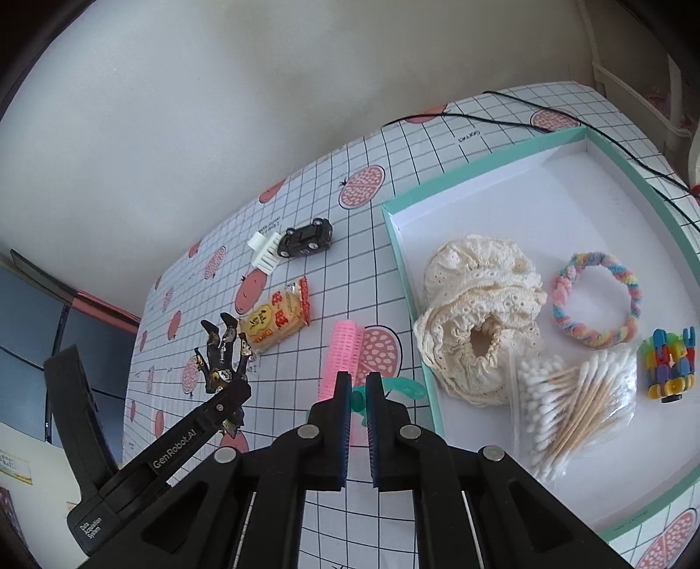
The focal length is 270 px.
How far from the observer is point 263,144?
42.8cm

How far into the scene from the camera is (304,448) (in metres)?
0.069

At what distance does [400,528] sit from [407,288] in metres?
0.181

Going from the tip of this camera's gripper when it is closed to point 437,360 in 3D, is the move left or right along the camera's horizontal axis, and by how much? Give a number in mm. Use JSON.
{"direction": "right", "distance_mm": 51}

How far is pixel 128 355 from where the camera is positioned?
3.877 ft

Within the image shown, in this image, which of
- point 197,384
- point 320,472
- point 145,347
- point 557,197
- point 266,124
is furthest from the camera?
point 145,347

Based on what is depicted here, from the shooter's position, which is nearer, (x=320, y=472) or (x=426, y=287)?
(x=320, y=472)

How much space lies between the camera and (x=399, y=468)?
0.214ft

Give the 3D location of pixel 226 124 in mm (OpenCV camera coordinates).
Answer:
(-242, -346, 375)

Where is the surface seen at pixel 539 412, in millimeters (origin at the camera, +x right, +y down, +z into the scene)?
(93, 53, 106)

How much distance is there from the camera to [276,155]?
1.495 feet

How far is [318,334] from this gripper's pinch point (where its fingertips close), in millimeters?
131

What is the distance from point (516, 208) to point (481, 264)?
0.263 ft

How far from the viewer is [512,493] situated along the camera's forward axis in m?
0.048

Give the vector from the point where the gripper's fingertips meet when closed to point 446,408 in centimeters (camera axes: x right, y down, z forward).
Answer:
(6.0, 3.0, 3.6)

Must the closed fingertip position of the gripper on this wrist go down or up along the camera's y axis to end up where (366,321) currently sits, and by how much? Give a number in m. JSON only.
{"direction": "up", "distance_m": 0.025}

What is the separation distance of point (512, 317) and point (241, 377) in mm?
205

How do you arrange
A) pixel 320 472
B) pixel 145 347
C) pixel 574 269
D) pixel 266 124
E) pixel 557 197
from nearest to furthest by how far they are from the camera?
pixel 320 472
pixel 574 269
pixel 557 197
pixel 266 124
pixel 145 347

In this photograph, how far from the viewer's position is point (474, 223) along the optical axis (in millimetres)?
204

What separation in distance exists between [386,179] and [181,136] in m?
0.446

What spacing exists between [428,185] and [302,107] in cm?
32.5

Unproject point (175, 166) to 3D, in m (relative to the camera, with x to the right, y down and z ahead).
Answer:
(-0.404, -0.318, 0.441)

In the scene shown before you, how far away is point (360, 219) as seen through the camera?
0.284m

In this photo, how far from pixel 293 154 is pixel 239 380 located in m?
0.446

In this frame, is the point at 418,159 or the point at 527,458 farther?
the point at 418,159

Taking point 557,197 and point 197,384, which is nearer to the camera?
point 557,197

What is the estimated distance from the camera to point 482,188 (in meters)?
0.208
